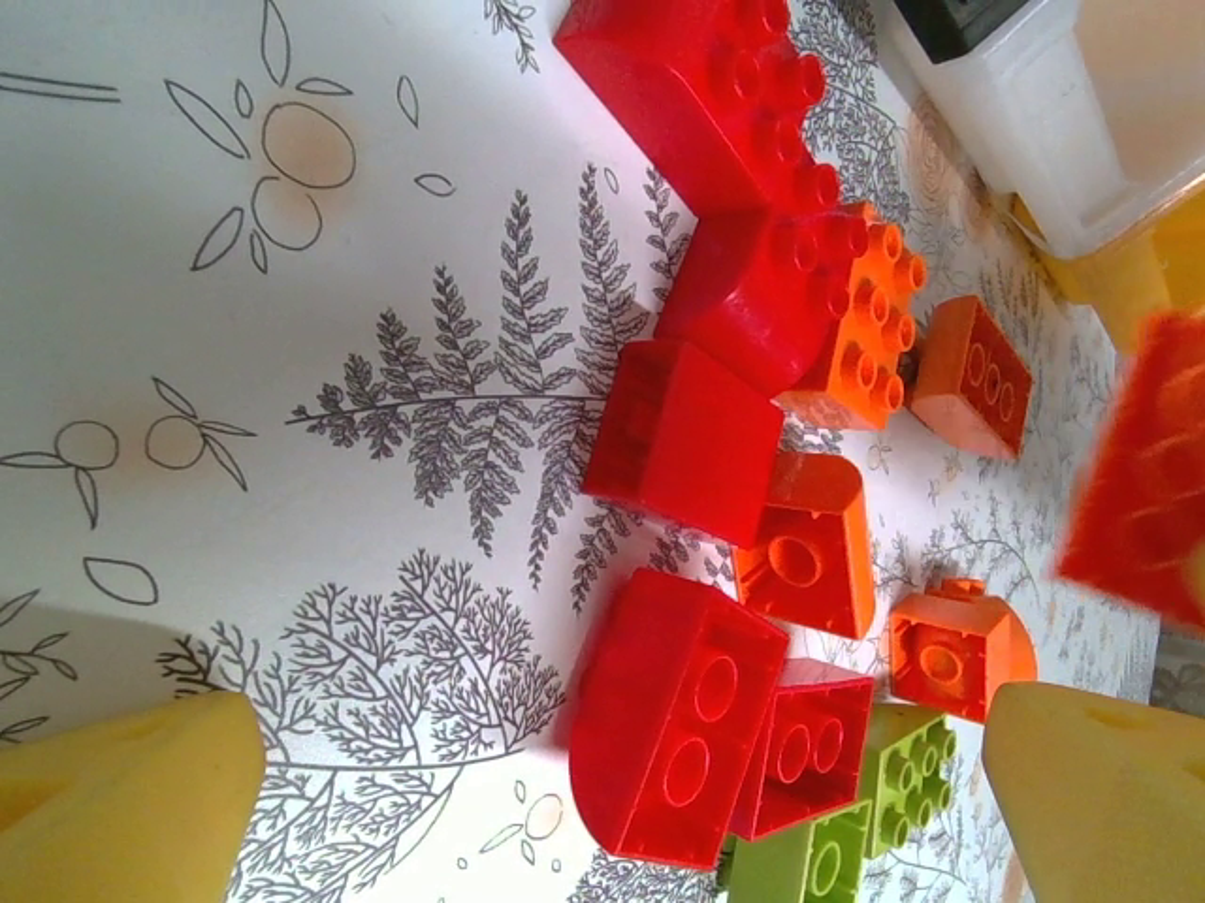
[request] Depth estimate for the red brick @ 678,736, please. (in centimeters)
[reply] ~13.4 cm.
[request] How much jaw opening does the red brick @ 678,736 require? (in centimeters)
[reply] ~3.7 cm.
